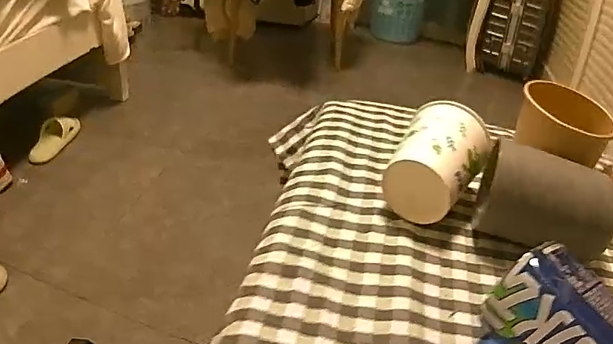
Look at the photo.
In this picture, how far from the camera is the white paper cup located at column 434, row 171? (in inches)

12.0 inches.

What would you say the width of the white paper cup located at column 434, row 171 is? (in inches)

2.3 inches.

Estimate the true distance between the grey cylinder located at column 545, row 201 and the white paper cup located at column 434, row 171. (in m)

0.081 meters.

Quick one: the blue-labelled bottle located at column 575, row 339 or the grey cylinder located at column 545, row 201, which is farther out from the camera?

The grey cylinder.

